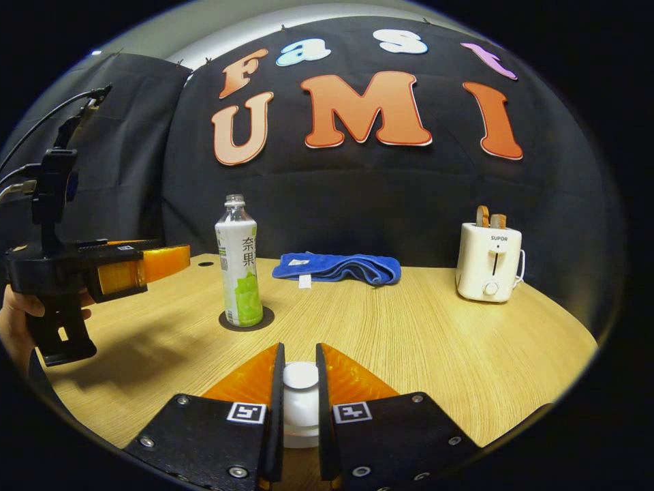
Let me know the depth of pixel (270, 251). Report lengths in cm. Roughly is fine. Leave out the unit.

68

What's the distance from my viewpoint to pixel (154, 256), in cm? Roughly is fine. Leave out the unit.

17

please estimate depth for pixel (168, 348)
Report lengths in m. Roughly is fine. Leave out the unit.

0.21

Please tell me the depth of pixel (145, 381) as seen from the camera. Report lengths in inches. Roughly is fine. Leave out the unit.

5

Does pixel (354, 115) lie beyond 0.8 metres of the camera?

No

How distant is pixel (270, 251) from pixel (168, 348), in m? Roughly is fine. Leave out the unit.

0.49

